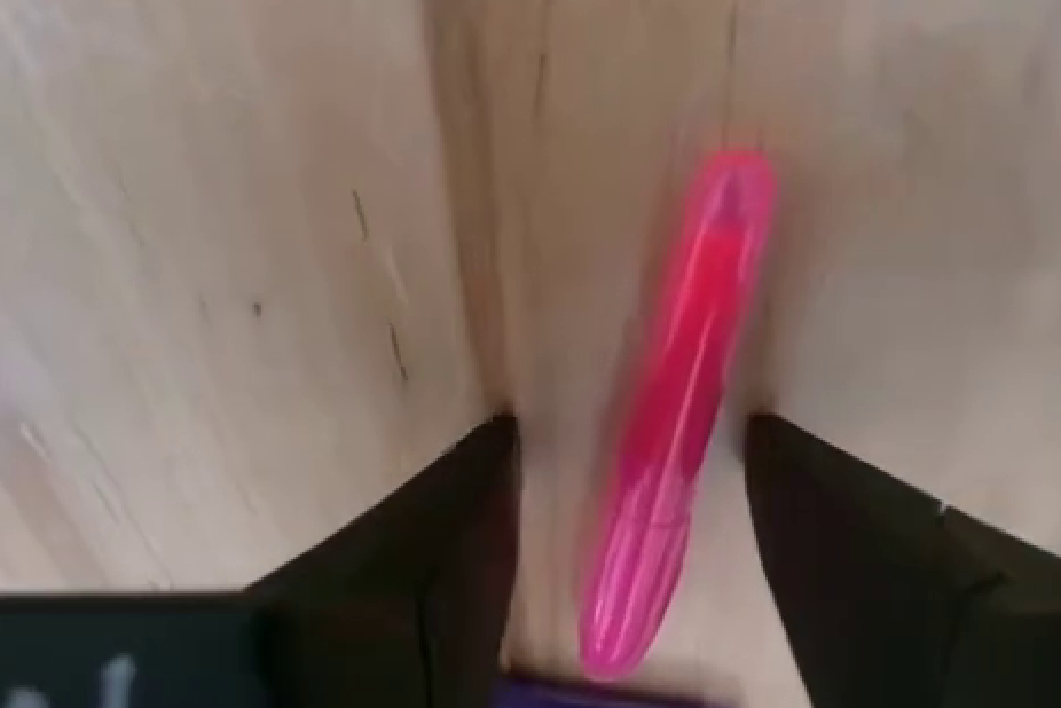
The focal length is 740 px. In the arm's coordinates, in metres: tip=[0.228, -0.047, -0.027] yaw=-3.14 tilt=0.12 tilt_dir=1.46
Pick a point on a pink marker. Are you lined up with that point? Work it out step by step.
Pink marker: pixel (679, 395)
Spot straight below the gripper: (640, 451)
Gap right in the picture ~ 0.004 m
Gap up in the picture ~ 0.016 m
Picture right, in the arm's axes = (cos(yaw), sin(yaw)) = (cos(-3.14), sin(-3.14)) = (-1.000, -0.002)
Picture up, in the arm's axes = (-sin(yaw), cos(yaw)) = (0.002, -1.000)
Move = gap right * picture right + gap up * picture up = 0.004 * (-1.000, -0.002) + 0.016 * (0.002, -1.000) = (-0.004, -0.016) m
New position = tip + move = (0.228, -0.047) + (-0.004, -0.016) = (0.224, -0.063) m
Length of the move = sqrt((-0.004)**2 + (-0.016)**2) = 0.016 m
Lined up (within 0.02 m)? 0.016 < 0.02, so yes
